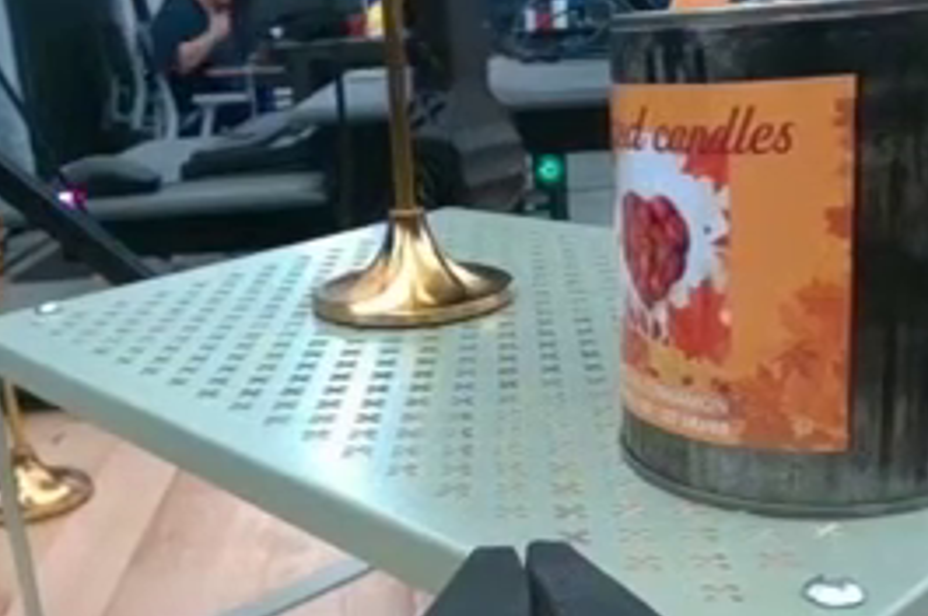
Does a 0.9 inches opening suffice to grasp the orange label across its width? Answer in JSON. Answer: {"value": false}
